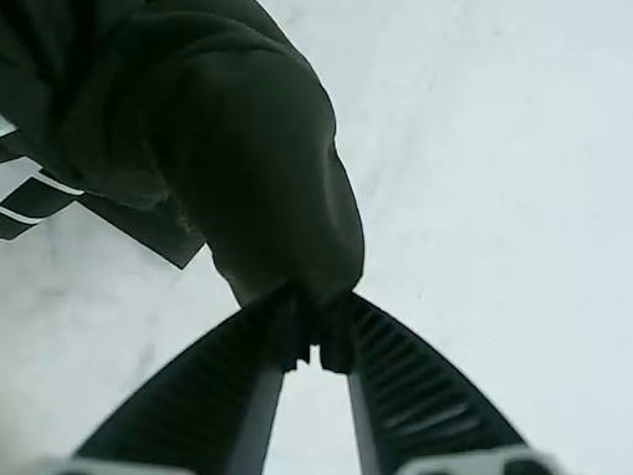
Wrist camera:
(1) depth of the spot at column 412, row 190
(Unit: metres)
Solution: 0.322
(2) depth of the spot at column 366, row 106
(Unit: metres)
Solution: 0.314
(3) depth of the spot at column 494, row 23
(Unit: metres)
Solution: 0.334
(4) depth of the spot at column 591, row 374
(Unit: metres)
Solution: 0.354
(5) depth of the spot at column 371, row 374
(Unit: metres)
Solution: 0.104
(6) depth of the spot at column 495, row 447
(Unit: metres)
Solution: 0.084
